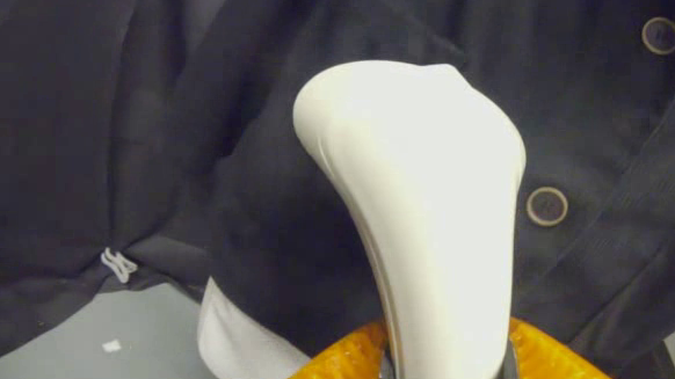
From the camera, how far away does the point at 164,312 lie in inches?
45.76

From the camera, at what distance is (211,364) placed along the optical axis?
295 millimetres

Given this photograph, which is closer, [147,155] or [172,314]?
[147,155]

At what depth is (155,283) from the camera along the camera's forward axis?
4.086 ft

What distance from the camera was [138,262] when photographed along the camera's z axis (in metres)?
1.226

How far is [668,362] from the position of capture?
0.234 meters

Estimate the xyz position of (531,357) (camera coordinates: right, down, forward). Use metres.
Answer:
(0.055, 0.061, 0.094)

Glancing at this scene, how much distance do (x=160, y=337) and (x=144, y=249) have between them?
337mm

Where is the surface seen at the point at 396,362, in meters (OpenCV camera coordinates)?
(0.014, 0.061, 0.106)

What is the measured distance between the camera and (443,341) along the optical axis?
9.8 cm

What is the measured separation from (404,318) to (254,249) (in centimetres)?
13.0

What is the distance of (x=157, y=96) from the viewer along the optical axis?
0.827 m

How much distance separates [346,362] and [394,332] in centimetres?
1.9

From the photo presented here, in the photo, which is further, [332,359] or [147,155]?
[147,155]

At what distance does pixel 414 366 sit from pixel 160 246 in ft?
4.229

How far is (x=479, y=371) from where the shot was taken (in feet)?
0.309
